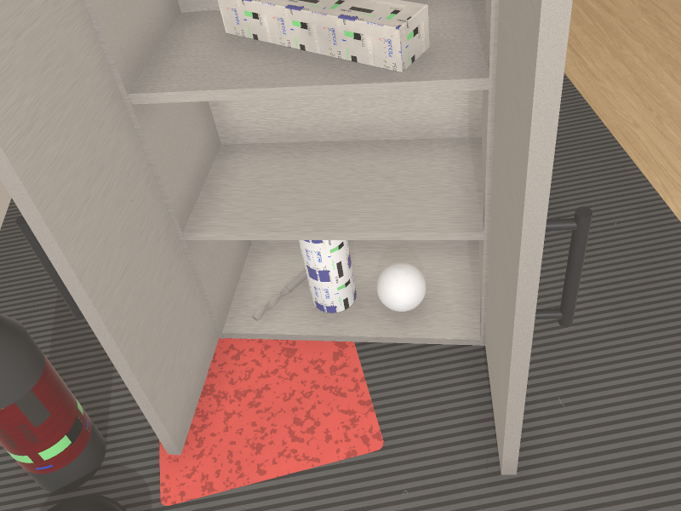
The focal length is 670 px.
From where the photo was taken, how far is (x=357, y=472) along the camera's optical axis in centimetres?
65.0

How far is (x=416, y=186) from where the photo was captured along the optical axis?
0.68 meters

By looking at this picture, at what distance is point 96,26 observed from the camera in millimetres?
522

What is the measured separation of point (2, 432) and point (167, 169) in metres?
0.28

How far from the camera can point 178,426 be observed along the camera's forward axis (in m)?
0.68

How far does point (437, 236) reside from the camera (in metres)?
0.63

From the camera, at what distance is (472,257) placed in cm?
82.2

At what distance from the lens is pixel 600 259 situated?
0.81m

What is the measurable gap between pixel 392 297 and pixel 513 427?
0.718 feet

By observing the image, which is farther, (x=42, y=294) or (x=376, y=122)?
(x=42, y=294)

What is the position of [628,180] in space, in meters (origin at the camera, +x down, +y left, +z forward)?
(-0.101, -0.391, 0.902)

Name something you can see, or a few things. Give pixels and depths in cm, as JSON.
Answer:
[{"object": "box", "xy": [335, 27], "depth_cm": 54.0}, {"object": "ball", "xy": [401, 287], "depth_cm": 73.6}, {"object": "can", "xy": [329, 274], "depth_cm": 73.6}]

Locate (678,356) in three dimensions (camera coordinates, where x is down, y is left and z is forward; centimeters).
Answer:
(10.6, -35.5, 69.7)

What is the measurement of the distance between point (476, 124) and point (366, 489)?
0.39 metres

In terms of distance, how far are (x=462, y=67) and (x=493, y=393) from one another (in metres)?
0.32

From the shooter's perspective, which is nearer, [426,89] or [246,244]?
[426,89]

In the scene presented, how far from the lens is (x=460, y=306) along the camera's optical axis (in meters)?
0.77

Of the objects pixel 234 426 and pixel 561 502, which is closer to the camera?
pixel 561 502
